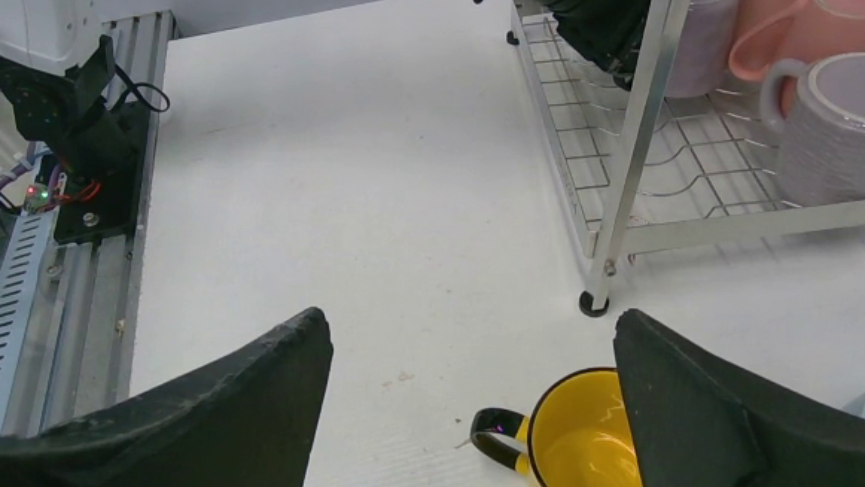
Would a sideways shift to the camera's left take the gripper away from or toward the yellow mug near (596, 480)?
away from

Of the ribbed lilac-grey mug near (864, 121) or the yellow mug near (596, 480), which one would someone be wrong to call the one on the right in this photo?
the yellow mug

If the image is revealed gradually from the bottom up, which of the yellow mug near (596, 480) or the ribbed lilac-grey mug near (864, 121) appears first?
the yellow mug

Rotate this image 180 degrees: would the yellow mug near (596, 480) then appear lower than the ribbed lilac-grey mug near (864, 121)?
no

